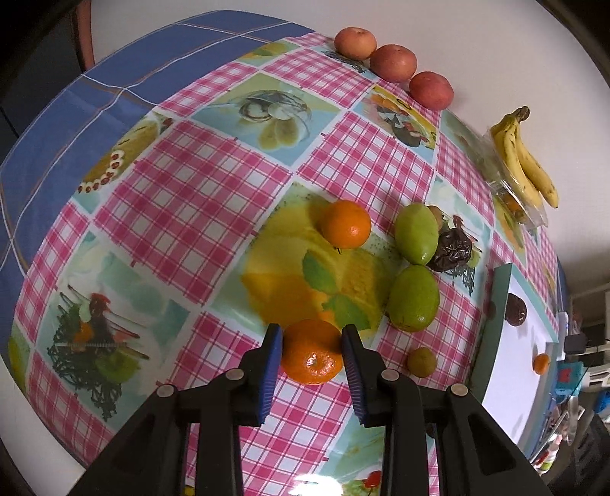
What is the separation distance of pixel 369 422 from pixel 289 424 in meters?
0.087

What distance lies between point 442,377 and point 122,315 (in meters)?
0.255

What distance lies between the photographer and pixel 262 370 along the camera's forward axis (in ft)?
0.264

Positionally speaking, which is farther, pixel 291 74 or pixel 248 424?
pixel 291 74

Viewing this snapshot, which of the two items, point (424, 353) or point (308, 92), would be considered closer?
point (424, 353)

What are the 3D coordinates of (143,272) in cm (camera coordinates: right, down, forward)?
(-10.7, 0.3, 12.4)

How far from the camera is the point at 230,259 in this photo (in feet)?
0.471

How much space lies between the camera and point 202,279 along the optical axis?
13.5 centimetres

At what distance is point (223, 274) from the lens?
140 millimetres

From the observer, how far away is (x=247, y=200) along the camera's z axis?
15.6cm

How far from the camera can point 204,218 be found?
0.144 m

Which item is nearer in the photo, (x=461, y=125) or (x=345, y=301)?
(x=345, y=301)

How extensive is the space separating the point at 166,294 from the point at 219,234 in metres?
0.053

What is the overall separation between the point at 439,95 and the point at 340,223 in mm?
312

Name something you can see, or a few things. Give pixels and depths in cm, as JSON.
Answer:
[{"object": "dark wrinkled fruit", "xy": [452, 250], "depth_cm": 17.5}, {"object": "orange mandarin", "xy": [312, 357], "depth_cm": 11.1}, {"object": "small olive-green fruit", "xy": [421, 361], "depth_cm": 14.7}]

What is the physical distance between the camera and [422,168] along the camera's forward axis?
21.8cm

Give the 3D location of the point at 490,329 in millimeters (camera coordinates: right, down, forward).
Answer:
(188, 63, 184)

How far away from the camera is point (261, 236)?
0.153 meters
